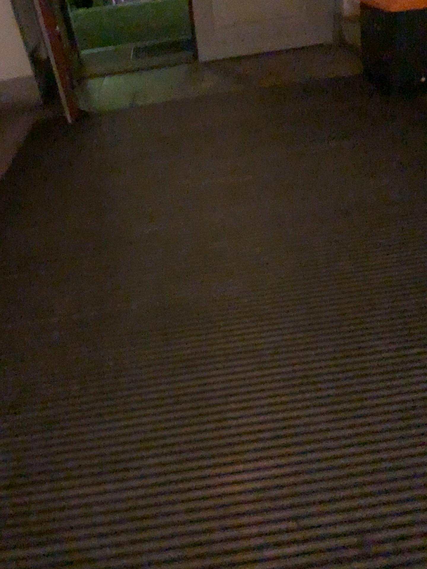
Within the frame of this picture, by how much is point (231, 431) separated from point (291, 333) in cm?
50

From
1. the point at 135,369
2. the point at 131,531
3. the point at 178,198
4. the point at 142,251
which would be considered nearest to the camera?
the point at 131,531

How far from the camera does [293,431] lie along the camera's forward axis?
153cm

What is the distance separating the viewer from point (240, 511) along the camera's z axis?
135 centimetres

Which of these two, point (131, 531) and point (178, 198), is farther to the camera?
point (178, 198)

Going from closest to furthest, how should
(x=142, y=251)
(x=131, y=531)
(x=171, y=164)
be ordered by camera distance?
(x=131, y=531)
(x=142, y=251)
(x=171, y=164)

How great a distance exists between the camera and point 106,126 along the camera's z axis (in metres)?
4.19

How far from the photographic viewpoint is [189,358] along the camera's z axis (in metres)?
1.85

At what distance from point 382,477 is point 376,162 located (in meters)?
2.14

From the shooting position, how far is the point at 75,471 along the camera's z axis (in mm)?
1512

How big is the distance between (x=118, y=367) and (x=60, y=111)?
145 inches

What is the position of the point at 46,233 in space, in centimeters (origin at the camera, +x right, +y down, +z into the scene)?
(-96, -26, 276)

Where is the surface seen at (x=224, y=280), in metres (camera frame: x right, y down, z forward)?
(0.06, 0.01, 2.21)

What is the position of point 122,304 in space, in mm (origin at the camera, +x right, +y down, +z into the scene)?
(-407, 118, 2152)

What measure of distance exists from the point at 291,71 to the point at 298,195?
2.60 m

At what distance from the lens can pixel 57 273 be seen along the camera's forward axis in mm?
2410

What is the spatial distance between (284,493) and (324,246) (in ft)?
4.19

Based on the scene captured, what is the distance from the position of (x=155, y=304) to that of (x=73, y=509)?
3.04 feet

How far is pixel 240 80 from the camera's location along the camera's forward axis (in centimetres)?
478

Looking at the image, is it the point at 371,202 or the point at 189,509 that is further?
the point at 371,202

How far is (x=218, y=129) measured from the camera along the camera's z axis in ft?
12.5

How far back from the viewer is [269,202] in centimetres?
274

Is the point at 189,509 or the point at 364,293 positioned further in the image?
the point at 364,293
